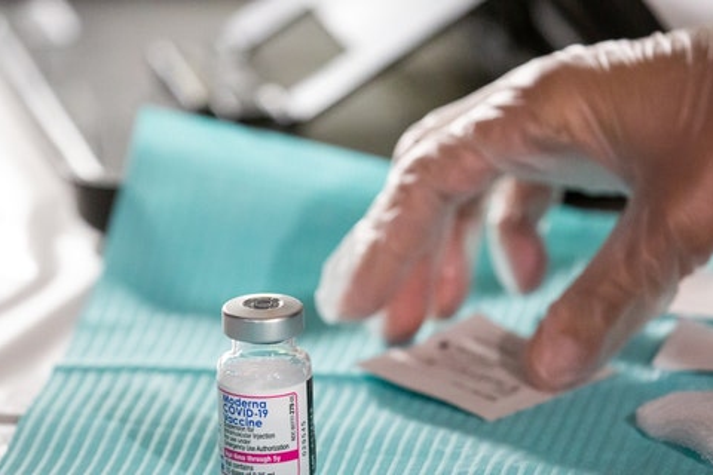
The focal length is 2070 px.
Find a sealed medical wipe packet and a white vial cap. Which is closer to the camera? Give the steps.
Sealed medical wipe packet: pixel (464, 368), depth ≈ 59.0 cm
White vial cap: pixel (263, 318), depth ≈ 49.0 cm
Comparison: 49.0 < 59.0
Closer: white vial cap
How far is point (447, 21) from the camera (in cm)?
76.7
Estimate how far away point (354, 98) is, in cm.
75.1
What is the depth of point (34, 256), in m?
0.67
